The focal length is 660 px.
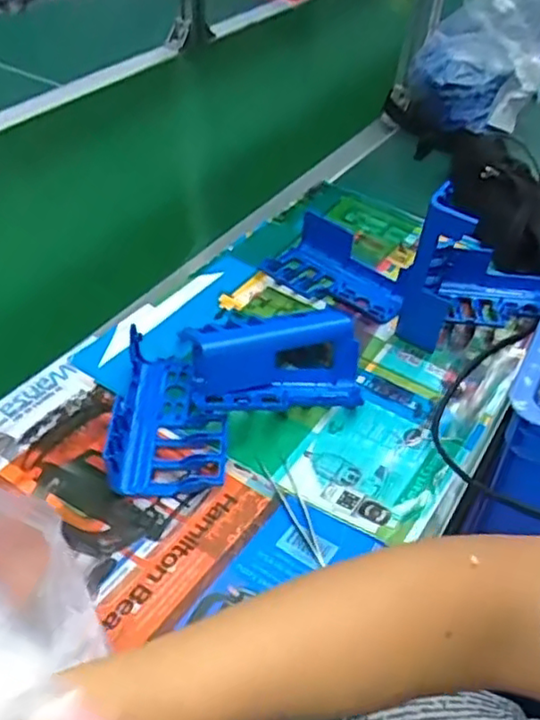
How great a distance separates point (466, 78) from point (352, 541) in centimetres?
80.6

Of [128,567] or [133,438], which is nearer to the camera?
[128,567]

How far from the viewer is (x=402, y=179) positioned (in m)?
0.994

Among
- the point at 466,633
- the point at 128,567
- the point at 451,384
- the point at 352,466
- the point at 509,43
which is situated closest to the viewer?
the point at 466,633

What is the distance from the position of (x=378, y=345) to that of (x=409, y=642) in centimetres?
41.4

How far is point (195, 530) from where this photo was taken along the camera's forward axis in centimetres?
50.7

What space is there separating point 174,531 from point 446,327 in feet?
1.216

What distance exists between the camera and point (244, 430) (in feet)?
1.913

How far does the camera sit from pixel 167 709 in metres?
0.293

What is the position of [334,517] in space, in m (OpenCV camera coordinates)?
(0.052, 0.128, 0.525)

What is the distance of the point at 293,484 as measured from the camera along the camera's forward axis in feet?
1.791

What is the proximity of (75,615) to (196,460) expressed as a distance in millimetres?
202

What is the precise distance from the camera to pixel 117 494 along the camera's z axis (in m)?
0.523

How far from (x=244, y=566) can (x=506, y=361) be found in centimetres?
36.4

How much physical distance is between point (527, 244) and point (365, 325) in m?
0.272

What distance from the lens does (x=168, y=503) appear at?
52.4 cm

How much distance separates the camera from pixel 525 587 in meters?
0.325

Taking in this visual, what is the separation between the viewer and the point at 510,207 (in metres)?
0.797

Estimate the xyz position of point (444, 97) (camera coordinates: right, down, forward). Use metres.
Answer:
(0.267, -0.396, 1.034)

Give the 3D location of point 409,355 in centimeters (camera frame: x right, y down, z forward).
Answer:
(14.4, -0.4, 67.9)

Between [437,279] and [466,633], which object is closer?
[466,633]

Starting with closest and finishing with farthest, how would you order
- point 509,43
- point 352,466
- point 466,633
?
point 466,633, point 352,466, point 509,43

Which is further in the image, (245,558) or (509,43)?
(509,43)
